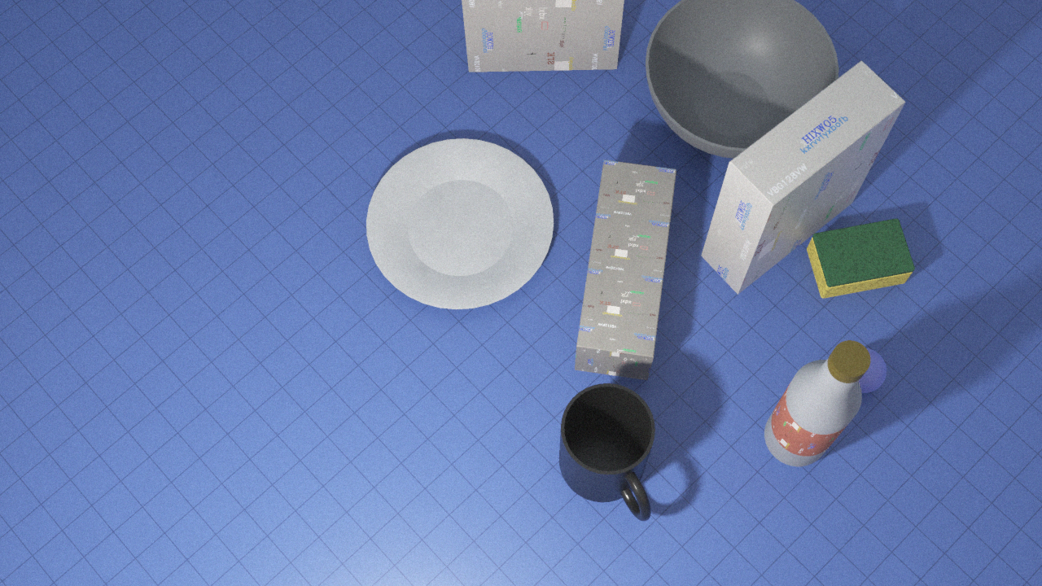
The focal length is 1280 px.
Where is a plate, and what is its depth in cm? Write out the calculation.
Pixel: (460, 224)
Opposite edges: (366, 223), (553, 223)
Span in the image = 553 - 366 = 187 px
True span ~ 18.7 cm
Depth = focal length * true span / span in the image = 1280 * 18.7 / 187 = 128.0 cm
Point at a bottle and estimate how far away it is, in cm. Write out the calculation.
Pixel: (817, 405)
Opposite edges: (792, 381), (848, 423)
Span in the image = sqrt((848 - 792)**2 + (423 - 381)**2) = 70 px
True span ~ 5.7 cm
Depth = focal length * true span / span in the image = 1280 * 5.7 / 70 = 104.2 cm
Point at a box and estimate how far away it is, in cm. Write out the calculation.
Pixel: (625, 270)
Opposite edges: (589, 264), (663, 274)
Span in the image = sqrt((663 - 589)**2 + (274 - 264)**2) = 75 px
True span ~ 7.0 cm
Depth = focal length * true span / span in the image = 1280 * 7.0 / 75 = 119.5 cm
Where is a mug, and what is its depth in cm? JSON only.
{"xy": [607, 444], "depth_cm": 120.6}
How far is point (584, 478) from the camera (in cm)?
112.0
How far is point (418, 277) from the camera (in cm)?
126.4
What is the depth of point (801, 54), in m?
1.319
